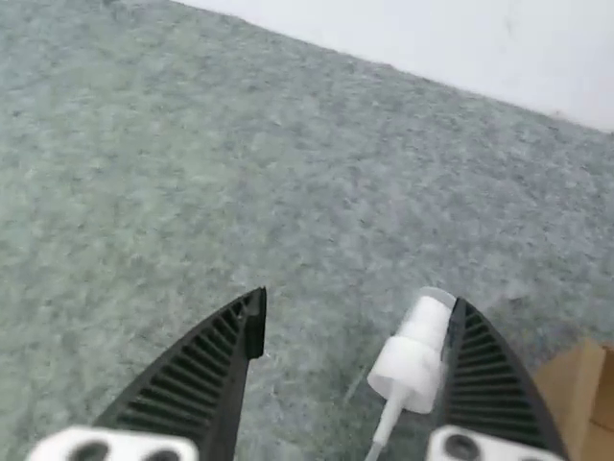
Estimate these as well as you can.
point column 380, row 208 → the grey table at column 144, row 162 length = 0.138 metres.
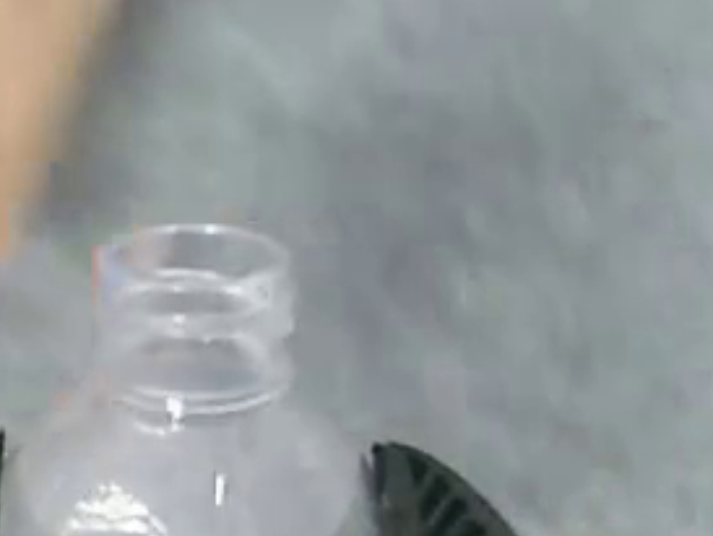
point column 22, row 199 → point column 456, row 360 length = 0.108 metres.
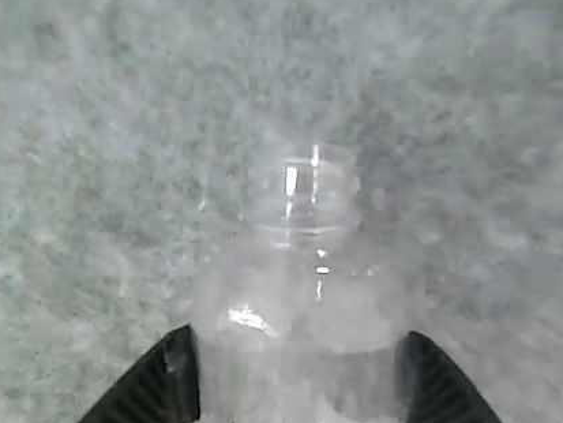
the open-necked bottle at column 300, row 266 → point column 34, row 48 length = 0.073 metres.
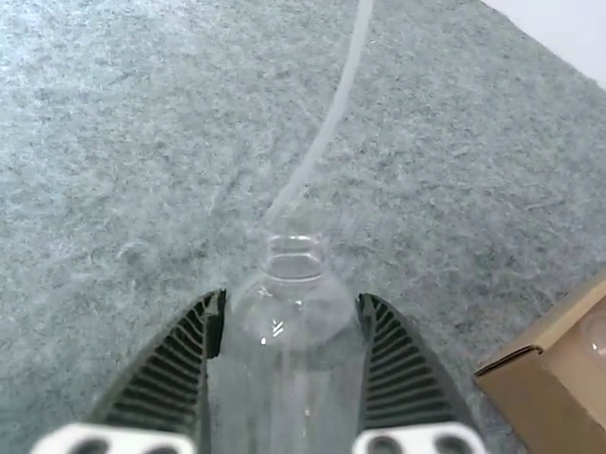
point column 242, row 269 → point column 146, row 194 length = 0.072 metres.
